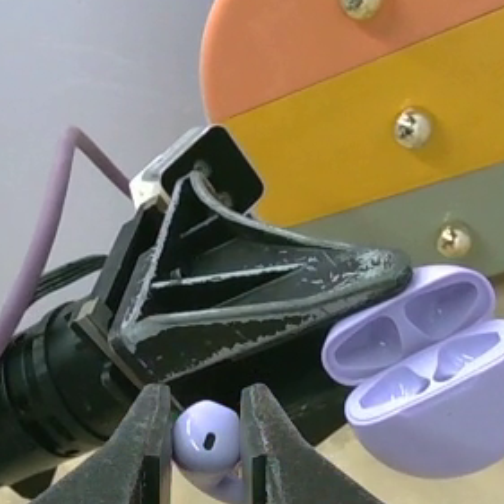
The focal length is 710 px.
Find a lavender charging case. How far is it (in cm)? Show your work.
Pixel: (445, 399)
Edges: (385, 303), (492, 464)
Apparent span = √((492 - 385)² + (464 - 303)²) = 193 px
Real span ≈ 4.9 cm
Distance = focal length · real span / apparent span = 710 · 4.9 / 193 = 18.0 cm
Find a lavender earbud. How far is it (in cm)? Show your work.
Pixel: (207, 431)
Edges: (204, 402), (210, 494)
Apparent span = √((210 - 204)² + (494 - 402)²) = 92 px
Real span ≈ 2.0 cm
Distance = focal length · real span / apparent span = 710 · 2.0 / 92 = 15.4 cm
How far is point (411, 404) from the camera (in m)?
0.17
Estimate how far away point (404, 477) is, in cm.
38.1
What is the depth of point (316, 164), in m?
0.41
